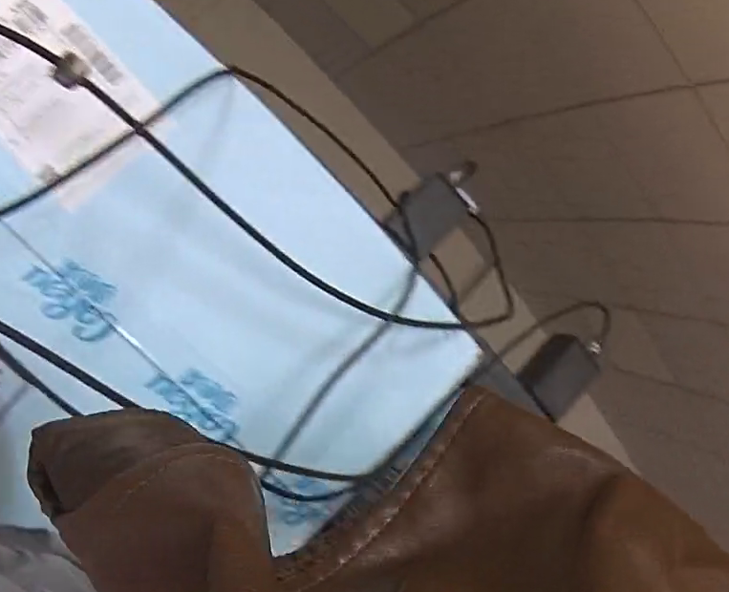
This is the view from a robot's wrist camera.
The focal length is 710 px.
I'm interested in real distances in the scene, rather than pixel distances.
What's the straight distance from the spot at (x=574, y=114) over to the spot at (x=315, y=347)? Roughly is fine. 267 cm
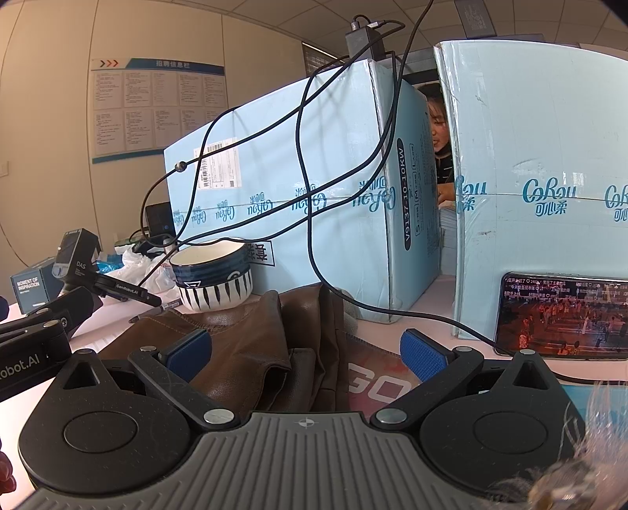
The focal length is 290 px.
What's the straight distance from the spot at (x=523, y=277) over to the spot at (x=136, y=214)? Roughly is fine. 195 cm
